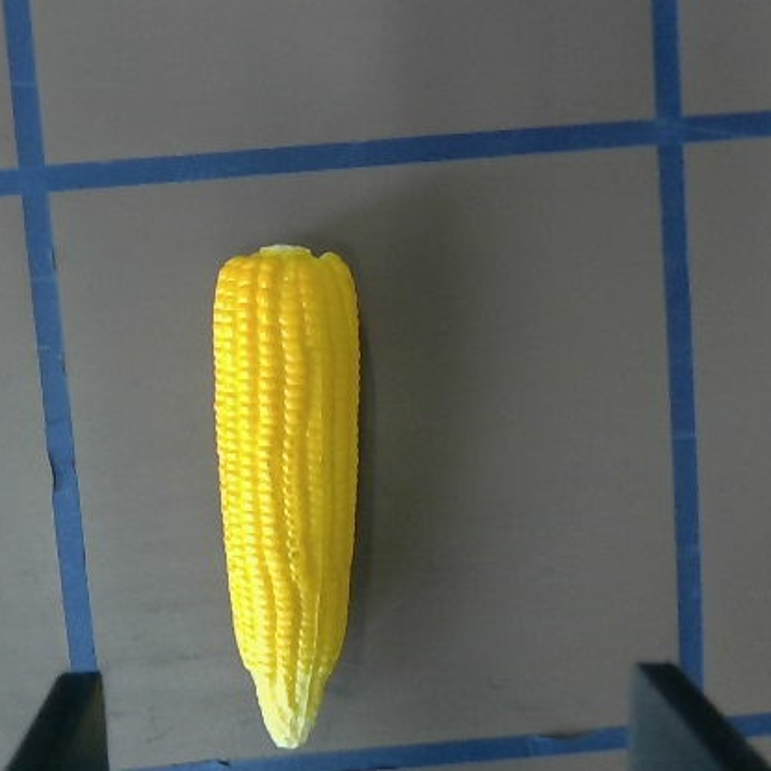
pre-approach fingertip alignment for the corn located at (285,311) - Left: 0.015 meters and up: 0.067 meters
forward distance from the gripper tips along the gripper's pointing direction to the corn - 0.134 meters
